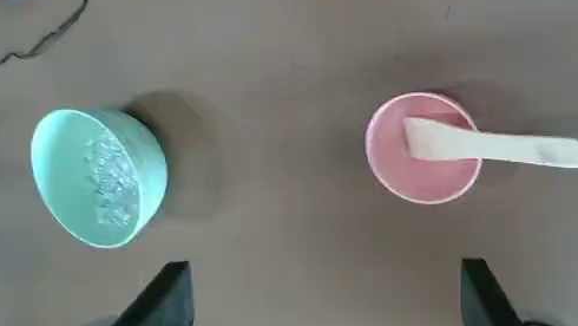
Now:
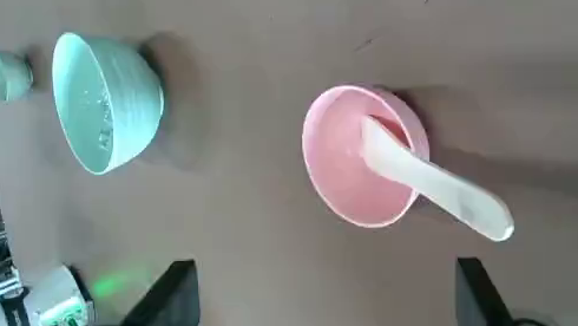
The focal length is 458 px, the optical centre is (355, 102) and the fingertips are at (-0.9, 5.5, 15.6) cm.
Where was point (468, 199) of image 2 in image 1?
[546, 147]
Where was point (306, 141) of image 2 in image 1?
[370, 148]
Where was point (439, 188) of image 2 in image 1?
[514, 148]
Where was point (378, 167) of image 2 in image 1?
[435, 154]
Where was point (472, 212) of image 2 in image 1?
[551, 156]
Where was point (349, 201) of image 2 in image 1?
[415, 188]
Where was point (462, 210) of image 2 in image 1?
[542, 157]
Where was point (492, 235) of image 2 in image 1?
[573, 165]
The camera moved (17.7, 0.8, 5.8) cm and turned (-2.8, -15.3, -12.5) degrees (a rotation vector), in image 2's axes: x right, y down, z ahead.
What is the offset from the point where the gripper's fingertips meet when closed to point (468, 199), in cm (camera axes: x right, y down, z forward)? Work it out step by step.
In image 1: (546, 147)
Lens distortion: small
Corrected for the turn = (546, 147) rotated by (2.8, 15.3, 12.5) degrees = (694, 191)
Parallax in x = 694 - 468 = 226 px
Pixels from centre = 694 - 355 = 339 px
Depth = (focal length · move right - pixels from centre · move ahead) / parallax = (458 · 17.7 - 339 · 5.8) / 226 = (8106.6 - 1966.2) / 226 = 6140.4 / 226 = 27.2 cm
Right of the camera = (x - centre x) · depth / focal length = (468 - 355) · 27.2 / 458 = 6.7 cm
Down from the camera = (y - centre y) · depth / focal length = (199 - 102) · 27.2 / 458 = 5.8 cm
From the fingertips = (right, down, depth) - fingertips = (6.7, 5.8, 27.2) - (-0.9, 5.5, 15.6) = (7.6, 0.3, 11.6) cm
Between the fingers? no
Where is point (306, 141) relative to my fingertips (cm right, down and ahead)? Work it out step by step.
In image 1: (370, 148)
Lens distortion: small
Corrected for the turn = (370, 148) rotated by (2.8, 15.3, 12.5) degrees = (487, 143)
Parallax in x = 487 - 306 = 181 px
Pixels from centre = 487 - 355 = 132 px
Depth = (focal length · move right - pixels from centre · move ahead) / parallax = (458 · 17.7 - 132 · 5.8) / 181 = (8106.6 - 765.6) / 181 = 7341 / 181 = 40.6 cm
Right of the camera = (x - centre x) · depth / focal length = (306 - 355) · 40.6 / 458 = -4.3 cm
Down from the camera = (y - centre y) · depth / focal length = (141 - 102) · 40.6 / 458 = 3.5 cm
From the fingertips = (right, down, depth) - fingertips = (-4.3, 3.5, 40.6) - (-0.9, 5.5, 15.6) = (-3.4, -2.0, 25.0) cm
Between the fingers? no
